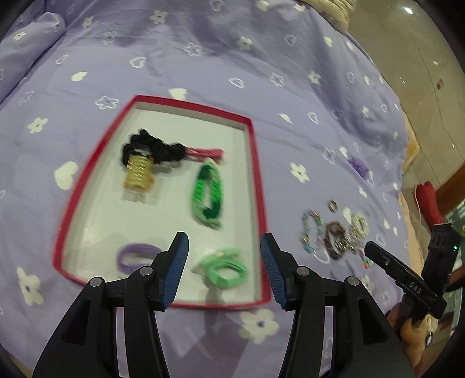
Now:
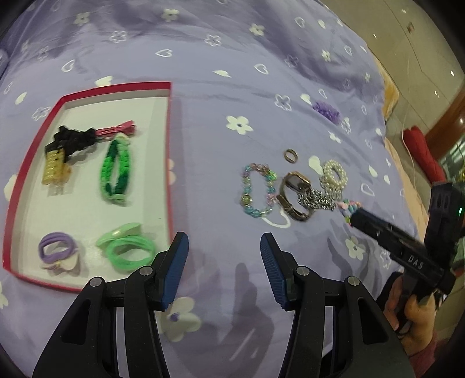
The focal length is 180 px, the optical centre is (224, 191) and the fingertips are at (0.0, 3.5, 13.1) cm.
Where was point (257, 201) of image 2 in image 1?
[312, 241]
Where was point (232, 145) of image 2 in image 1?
[294, 191]
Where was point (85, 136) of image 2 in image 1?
[175, 151]
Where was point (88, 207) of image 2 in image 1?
[178, 224]
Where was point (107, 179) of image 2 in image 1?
[201, 201]
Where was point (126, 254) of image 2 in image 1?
[223, 273]
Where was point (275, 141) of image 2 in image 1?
[323, 192]
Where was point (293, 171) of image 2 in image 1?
[335, 220]
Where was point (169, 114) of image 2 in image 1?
[255, 153]
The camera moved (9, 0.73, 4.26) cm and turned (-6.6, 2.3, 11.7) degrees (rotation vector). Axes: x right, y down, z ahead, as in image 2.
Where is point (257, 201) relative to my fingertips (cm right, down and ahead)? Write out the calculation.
Match in image 1: (312, 241)
Lens distortion: too large to triangulate
Depth by eye: about 20.3 cm
Right of the camera = (x - centre x) * depth / focal length = (257 - 224) * 20.3 / 180 = 3.7 cm
Down from the camera = (y - centre y) * depth / focal length = (201 - 191) * 20.3 / 180 = 1.1 cm
From the fingertips = (right, down, depth) - fingertips = (3.7, 1.1, 20.3) - (0.0, 3.5, 13.1) = (3.7, -2.4, 7.2) cm
Between the fingers? no
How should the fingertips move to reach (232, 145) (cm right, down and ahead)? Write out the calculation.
Match in image 1: (294, 191)
Lens distortion: too large to triangulate
Depth by eye: about 23.8 cm
Right of the camera = (x - centre x) * depth / focal length = (232 - 224) * 23.8 / 180 = 1.1 cm
Down from the camera = (y - centre y) * depth / focal length = (145 - 191) * 23.8 / 180 = -6.1 cm
From the fingertips = (right, down, depth) - fingertips = (1.1, -6.1, 23.8) - (0.0, 3.5, 13.1) = (1.1, -9.6, 10.7) cm
Between the fingers? no
